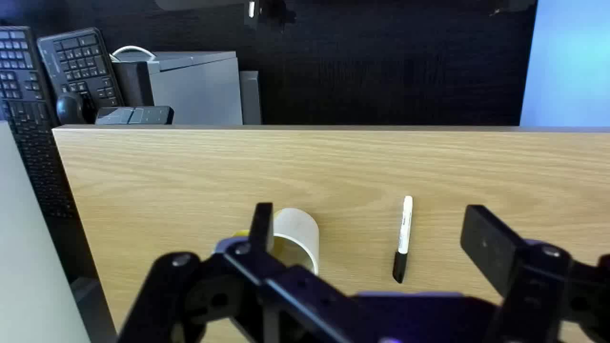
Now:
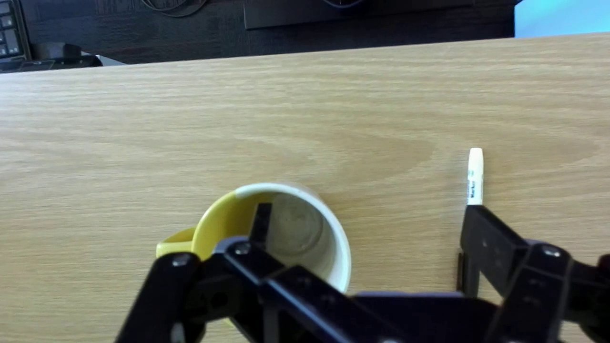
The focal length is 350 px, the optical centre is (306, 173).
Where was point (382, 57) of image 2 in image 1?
[353, 137]
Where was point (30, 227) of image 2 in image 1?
[142, 217]
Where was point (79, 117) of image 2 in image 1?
[166, 158]
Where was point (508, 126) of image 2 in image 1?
[431, 184]
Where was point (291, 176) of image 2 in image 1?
[296, 202]
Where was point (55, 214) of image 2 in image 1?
[156, 211]
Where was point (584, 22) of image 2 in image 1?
[584, 20]
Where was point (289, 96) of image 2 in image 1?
[294, 156]
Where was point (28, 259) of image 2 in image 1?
[142, 234]
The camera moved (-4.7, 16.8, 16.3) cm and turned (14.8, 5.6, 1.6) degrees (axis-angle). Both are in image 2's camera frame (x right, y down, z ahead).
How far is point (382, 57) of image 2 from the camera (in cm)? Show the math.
In image 1: (353, 137)
Lens distortion: small
Corrected for the turn = (353, 137) rotated by (-14.8, -5.6, -1.6) degrees = (319, 227)
Parallax in y = 227 - 57 = 170 px
Pixels from centre = 227 - 173 = 54 px
Depth = (focal length * move down - pixels from centre * move ahead) / parallax = (350 * 16.8 - 54 * 16.3) / 170 = (5880 - 880.2) / 170 = 4999.8 / 170 = 29.4 cm
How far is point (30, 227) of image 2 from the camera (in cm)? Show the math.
In image 1: (142, 217)
Lens distortion: small
Corrected for the turn = (142, 217) rotated by (-14.8, -5.6, -1.6) degrees = (86, 326)
Parallax in y = 326 - 227 = 99 px
Pixels from centre = 326 - 173 = 153 px
Depth = (focal length * move down - pixels from centre * move ahead) / parallax = (350 * 16.8 - 153 * 16.3) / 99 = (5880 - 2493.9) / 99 = 3386.1 / 99 = 34.2 cm
